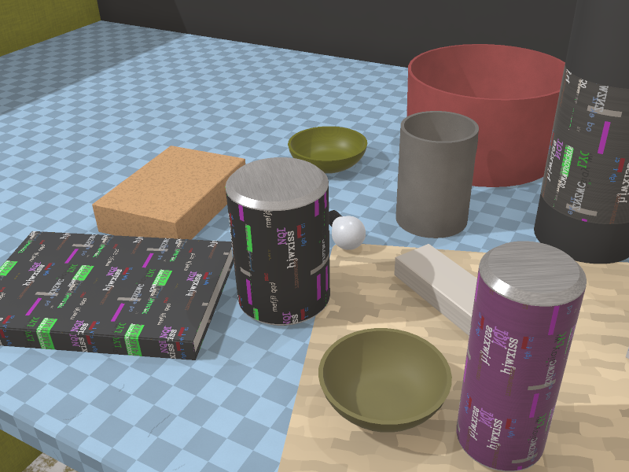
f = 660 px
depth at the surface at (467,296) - 19.6 inches
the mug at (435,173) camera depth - 22.2 inches
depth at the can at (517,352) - 13.2 inches
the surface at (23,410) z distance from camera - 17.4 inches
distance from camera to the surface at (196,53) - 41.7 inches
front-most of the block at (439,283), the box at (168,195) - the block
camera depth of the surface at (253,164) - 19.3 inches
